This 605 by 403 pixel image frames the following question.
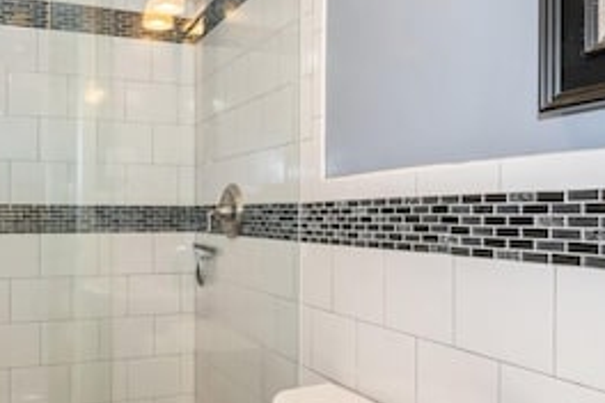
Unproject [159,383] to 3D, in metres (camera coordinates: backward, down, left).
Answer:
(-2.07, 0.67, 0.53)

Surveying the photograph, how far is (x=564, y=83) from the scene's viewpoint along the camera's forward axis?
954 mm

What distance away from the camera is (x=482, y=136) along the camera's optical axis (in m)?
1.11

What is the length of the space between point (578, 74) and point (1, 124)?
1630 mm

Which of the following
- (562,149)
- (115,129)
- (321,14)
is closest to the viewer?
(562,149)

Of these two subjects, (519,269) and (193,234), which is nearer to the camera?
(519,269)

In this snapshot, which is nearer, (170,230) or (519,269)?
(519,269)

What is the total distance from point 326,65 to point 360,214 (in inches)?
17.1

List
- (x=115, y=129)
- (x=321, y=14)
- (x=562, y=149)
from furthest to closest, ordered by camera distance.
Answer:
1. (x=115, y=129)
2. (x=321, y=14)
3. (x=562, y=149)

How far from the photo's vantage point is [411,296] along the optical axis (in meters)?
1.23

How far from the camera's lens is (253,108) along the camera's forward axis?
1911mm

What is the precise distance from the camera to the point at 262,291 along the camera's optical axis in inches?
73.1

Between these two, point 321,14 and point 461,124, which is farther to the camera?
point 321,14

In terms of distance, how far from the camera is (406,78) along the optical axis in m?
1.30

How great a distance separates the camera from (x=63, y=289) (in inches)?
73.3

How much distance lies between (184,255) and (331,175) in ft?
2.69

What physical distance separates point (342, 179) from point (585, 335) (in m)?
0.71

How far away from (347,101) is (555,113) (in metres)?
0.61

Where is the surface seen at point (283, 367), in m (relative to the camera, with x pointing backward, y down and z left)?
(-1.73, 0.50, 0.07)

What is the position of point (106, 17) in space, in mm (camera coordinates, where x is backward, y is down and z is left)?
(-1936, -614, 668)

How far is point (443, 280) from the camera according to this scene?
1.15 metres

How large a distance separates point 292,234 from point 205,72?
78 centimetres

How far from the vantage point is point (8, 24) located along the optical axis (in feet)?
6.09
